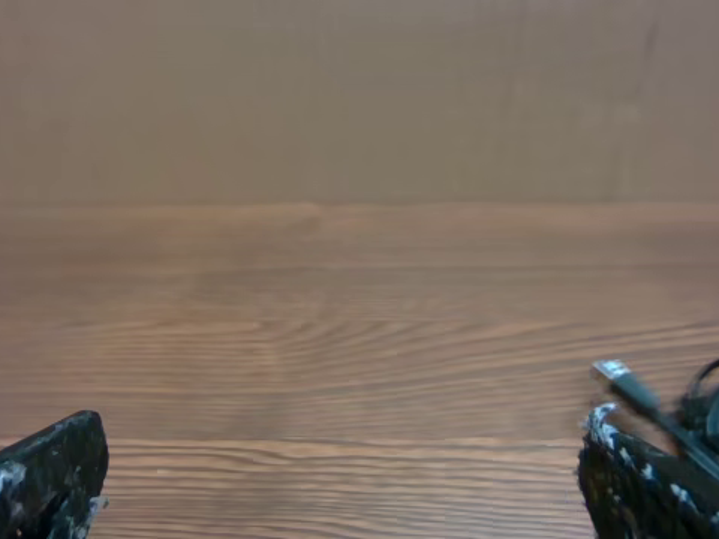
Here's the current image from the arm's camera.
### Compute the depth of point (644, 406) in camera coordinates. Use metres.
0.308 metres

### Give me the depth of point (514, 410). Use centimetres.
32.0 centimetres

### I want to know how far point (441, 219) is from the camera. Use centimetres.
57.7 centimetres

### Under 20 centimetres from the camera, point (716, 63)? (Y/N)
N

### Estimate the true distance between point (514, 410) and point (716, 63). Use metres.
0.491 metres

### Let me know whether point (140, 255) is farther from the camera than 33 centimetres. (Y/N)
Y

